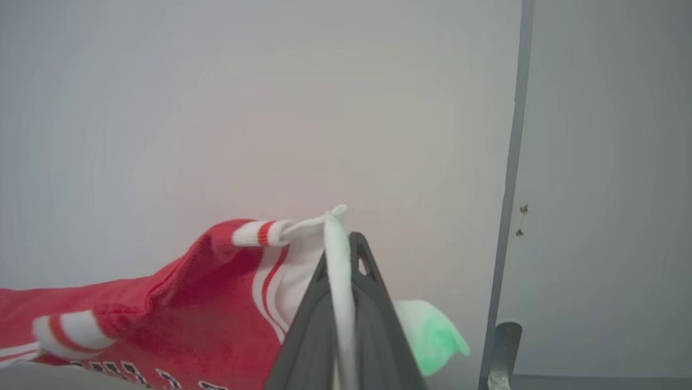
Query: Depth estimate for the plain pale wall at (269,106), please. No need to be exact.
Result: 32 centimeters
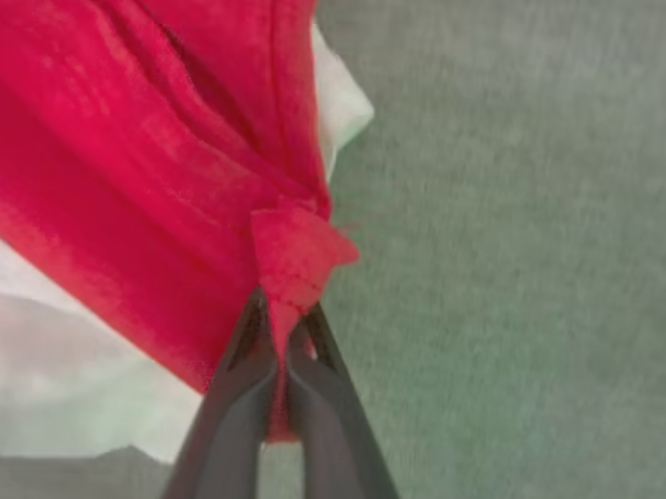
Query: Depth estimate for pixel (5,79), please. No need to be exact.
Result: 10 centimeters
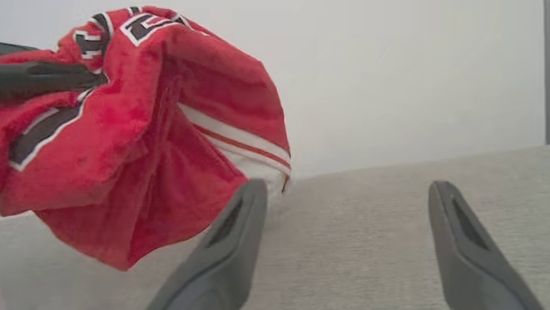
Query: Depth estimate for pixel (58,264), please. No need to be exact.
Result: 42 centimeters
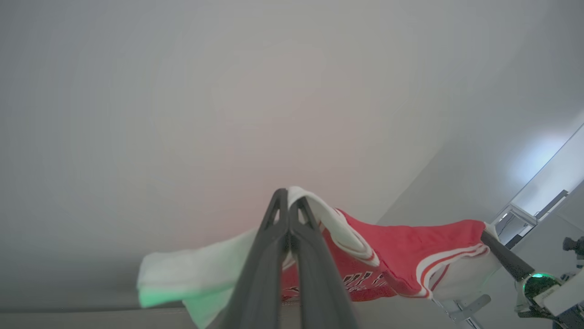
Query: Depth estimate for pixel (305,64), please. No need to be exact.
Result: 27 centimeters
